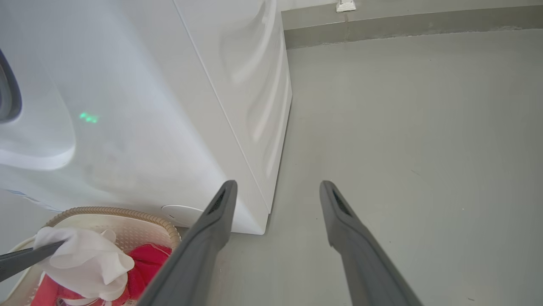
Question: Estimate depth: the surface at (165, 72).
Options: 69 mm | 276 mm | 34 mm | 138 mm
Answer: 138 mm

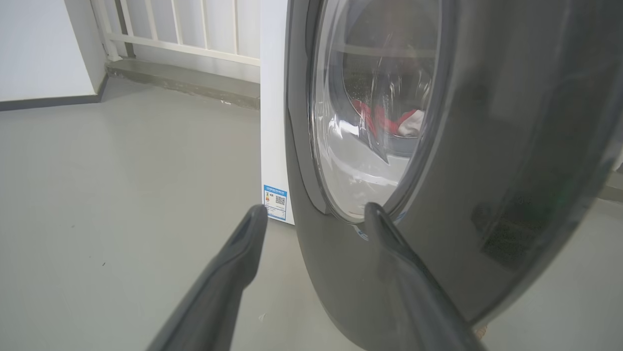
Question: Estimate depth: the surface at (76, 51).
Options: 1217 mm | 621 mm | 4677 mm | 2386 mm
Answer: 1217 mm

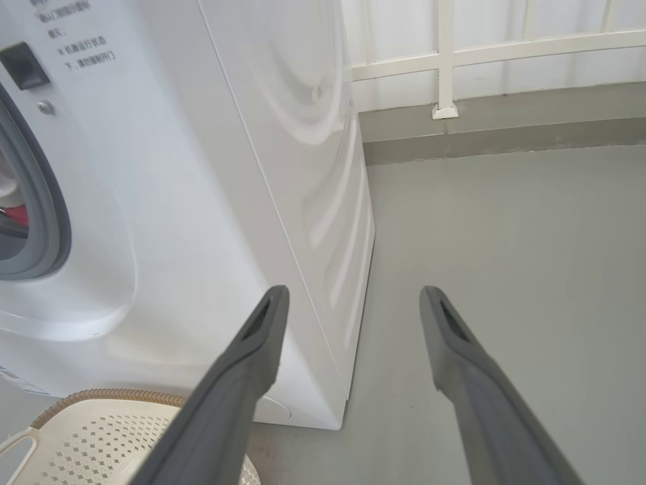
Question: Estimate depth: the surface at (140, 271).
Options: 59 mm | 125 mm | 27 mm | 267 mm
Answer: 267 mm

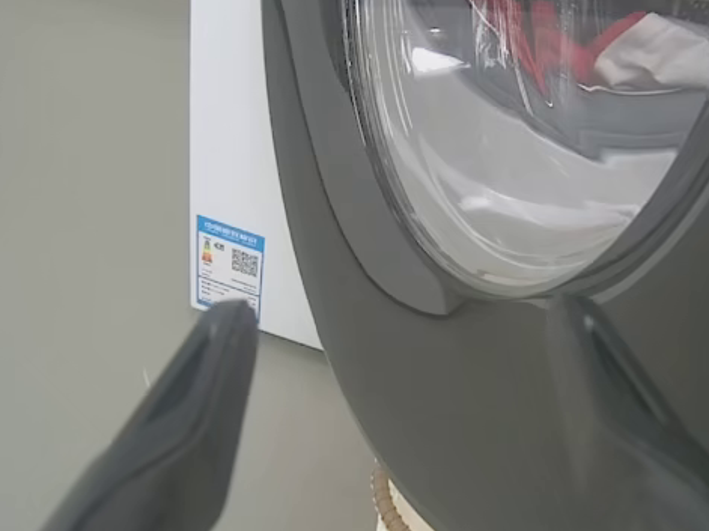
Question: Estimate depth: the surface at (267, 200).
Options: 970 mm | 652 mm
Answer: 652 mm

